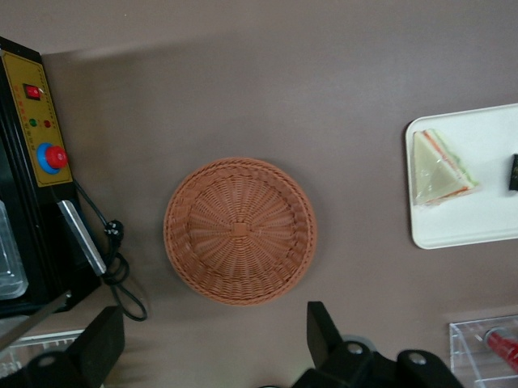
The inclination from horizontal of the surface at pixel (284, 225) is 6°.
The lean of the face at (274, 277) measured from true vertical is 48°.
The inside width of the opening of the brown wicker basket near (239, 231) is 27.7 cm.
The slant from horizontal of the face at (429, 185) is 0°.
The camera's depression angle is 82°.
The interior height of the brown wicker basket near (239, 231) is 4.5 cm.
